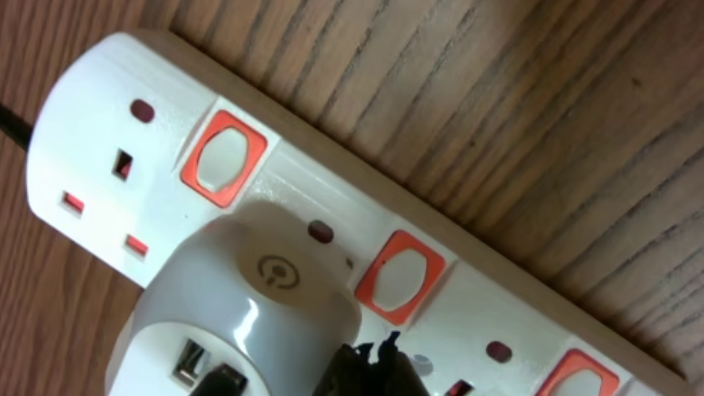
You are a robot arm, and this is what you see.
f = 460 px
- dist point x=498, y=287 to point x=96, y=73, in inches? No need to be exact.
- Around 5 inches, point to point.
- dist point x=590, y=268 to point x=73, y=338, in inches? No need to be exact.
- Around 8 inches, point to point.
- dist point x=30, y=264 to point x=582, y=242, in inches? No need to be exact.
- Around 8 inches, point to point.
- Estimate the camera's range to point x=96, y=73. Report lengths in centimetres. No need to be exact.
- Estimated at 12 centimetres.
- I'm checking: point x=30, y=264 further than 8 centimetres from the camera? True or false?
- True
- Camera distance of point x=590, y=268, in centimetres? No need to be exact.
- I'd say 13 centimetres.
